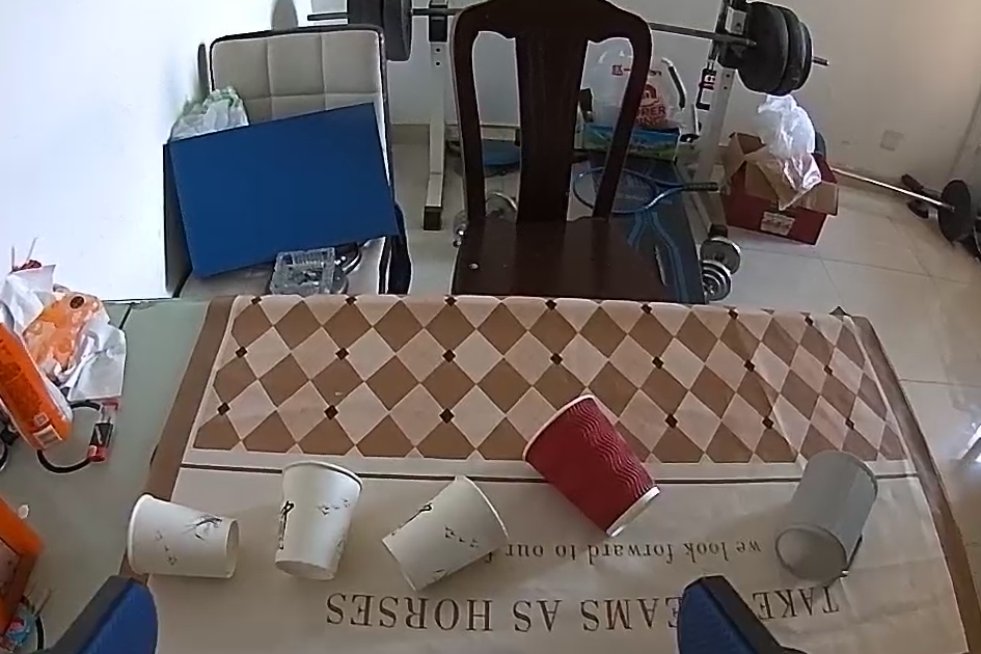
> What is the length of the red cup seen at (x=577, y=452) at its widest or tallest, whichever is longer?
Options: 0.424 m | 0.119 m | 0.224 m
0.119 m
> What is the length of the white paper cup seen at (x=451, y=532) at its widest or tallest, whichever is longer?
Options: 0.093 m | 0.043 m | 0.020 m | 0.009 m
0.093 m
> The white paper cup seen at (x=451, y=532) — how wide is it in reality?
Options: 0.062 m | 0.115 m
0.062 m
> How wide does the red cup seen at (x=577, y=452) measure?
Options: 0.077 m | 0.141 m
0.077 m
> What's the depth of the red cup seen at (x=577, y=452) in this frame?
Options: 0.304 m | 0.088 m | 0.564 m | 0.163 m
0.564 m
